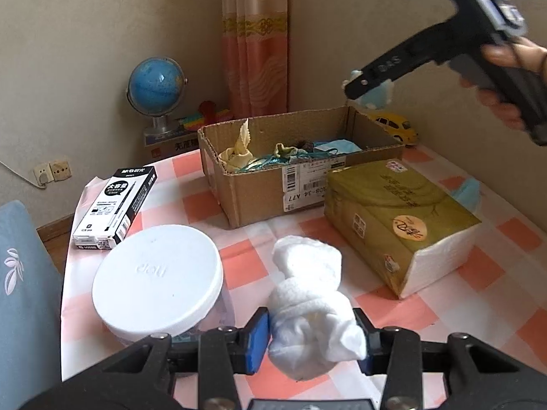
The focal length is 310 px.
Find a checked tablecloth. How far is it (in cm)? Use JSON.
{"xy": [523, 295], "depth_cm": 26.3}
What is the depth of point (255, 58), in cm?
75.9
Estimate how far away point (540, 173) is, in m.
0.336
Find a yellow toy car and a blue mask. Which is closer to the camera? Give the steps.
Yellow toy car: at (395, 126), depth ≈ 49.5 cm
Blue mask: at (339, 145), depth ≈ 40.2 cm
Depths: 40.2 < 49.5
Closer: blue mask
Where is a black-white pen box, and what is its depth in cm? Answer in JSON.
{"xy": [116, 207], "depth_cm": 32.6}
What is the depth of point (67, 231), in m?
1.092
